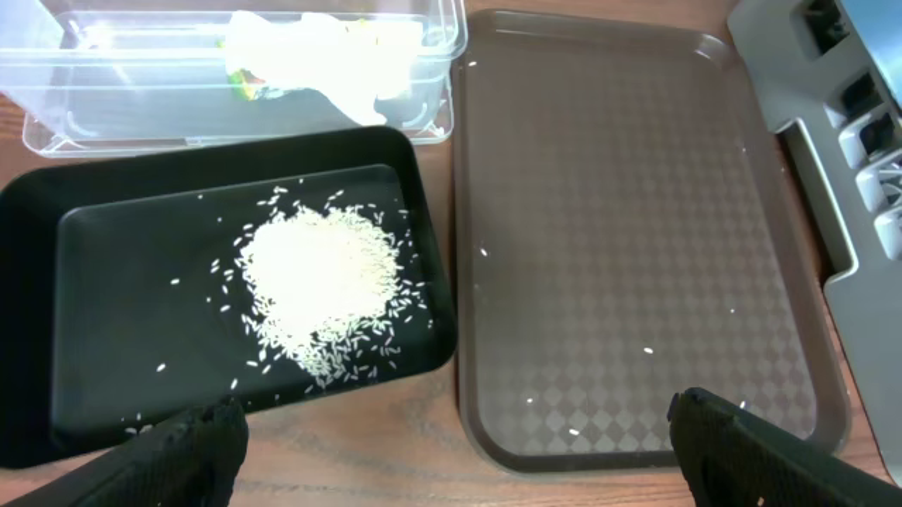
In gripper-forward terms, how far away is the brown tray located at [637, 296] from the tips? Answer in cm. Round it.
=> About 24 cm
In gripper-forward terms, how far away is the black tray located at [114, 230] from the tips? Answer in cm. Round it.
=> About 23 cm
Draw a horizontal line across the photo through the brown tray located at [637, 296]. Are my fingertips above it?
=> No
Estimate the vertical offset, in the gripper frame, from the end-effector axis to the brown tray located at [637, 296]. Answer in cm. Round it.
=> 12 cm down
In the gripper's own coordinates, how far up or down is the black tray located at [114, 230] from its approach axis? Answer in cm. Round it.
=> 6 cm down
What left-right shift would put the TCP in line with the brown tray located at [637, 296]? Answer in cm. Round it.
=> 15 cm to the right
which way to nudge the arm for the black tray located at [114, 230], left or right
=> Left
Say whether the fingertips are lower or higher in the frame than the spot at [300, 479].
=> Higher
